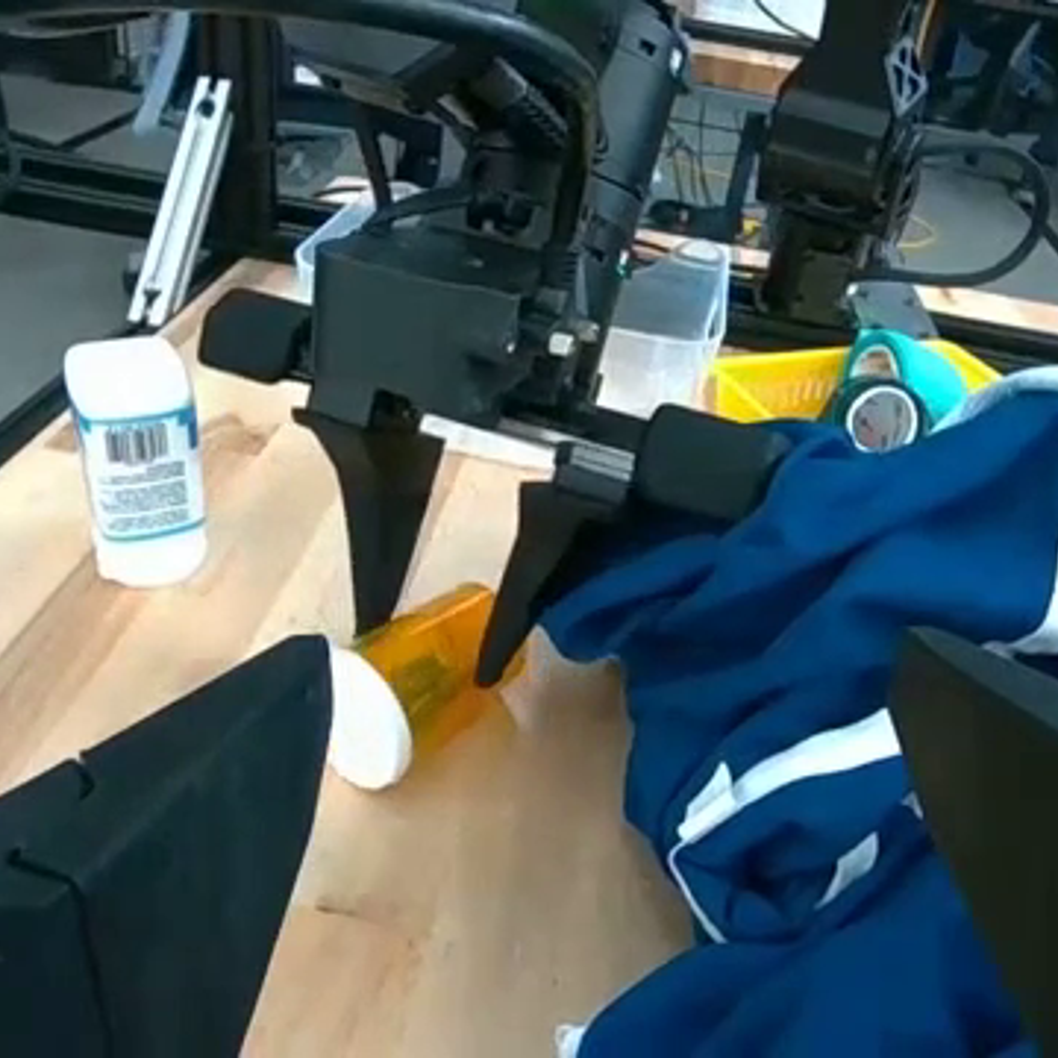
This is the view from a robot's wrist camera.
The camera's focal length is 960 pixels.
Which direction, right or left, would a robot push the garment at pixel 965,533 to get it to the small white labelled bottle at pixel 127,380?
left
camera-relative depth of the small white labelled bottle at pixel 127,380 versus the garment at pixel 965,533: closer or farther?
farther
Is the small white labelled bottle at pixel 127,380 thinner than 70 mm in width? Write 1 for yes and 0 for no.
1
